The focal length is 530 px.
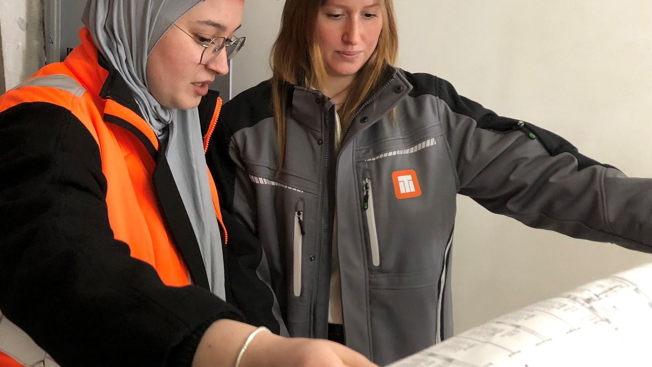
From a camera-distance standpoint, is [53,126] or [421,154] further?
[421,154]

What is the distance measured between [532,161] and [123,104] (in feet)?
3.02

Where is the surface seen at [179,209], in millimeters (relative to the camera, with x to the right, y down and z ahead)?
(-252, 44, 897)

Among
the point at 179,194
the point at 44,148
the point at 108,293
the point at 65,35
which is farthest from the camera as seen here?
the point at 65,35

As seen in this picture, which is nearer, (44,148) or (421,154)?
(44,148)

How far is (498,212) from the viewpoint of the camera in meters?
1.41

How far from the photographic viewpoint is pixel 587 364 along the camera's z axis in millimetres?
605

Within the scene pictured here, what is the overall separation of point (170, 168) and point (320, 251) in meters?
0.46

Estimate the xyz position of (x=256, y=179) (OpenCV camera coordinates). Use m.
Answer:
(-0.17, -0.01, 1.25)

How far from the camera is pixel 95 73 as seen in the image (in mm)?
863

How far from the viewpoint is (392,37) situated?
1337 mm

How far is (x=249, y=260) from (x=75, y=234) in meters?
0.68

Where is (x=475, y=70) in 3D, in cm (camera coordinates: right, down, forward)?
(50, -38, 180)

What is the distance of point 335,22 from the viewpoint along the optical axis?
1.25 m

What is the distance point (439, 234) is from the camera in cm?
133

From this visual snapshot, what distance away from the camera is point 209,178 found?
113 cm

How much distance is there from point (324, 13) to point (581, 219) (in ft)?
2.45

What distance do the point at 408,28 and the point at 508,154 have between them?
2.30 feet

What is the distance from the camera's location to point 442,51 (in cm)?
179

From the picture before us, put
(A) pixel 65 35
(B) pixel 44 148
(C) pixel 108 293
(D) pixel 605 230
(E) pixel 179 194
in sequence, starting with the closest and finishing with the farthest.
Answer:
(C) pixel 108 293, (B) pixel 44 148, (E) pixel 179 194, (D) pixel 605 230, (A) pixel 65 35

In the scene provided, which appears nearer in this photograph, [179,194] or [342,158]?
[179,194]

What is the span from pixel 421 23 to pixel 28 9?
50.6 inches

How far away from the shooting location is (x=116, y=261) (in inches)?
20.1
